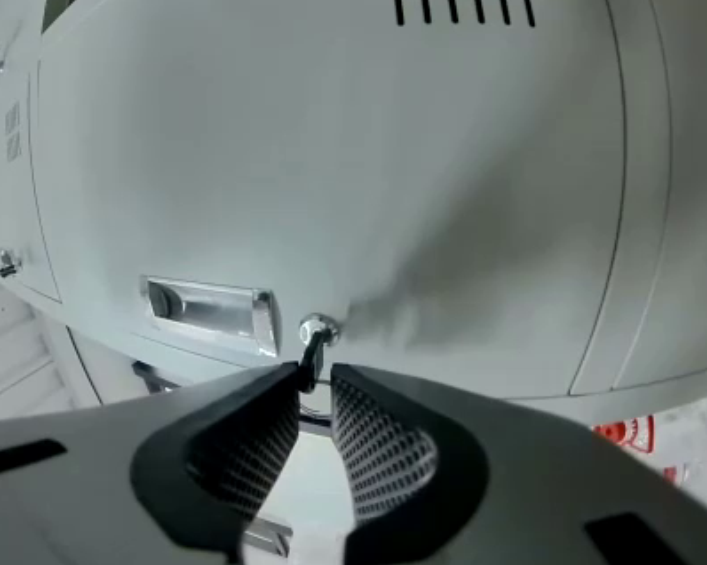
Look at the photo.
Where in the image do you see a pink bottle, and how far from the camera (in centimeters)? I'd need a view that shows the pink bottle, and this one doesn't.
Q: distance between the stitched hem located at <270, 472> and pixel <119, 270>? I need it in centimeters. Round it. The camera can't see the stitched hem from here.
How far away does pixel <389, 411> sit from the point where this was shot? I need it in centimeters. Round it. about 8 cm
Locate a chrome recessed handle with one point. <210, 308>
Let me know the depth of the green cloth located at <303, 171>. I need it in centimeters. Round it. There isn't a green cloth in this view.
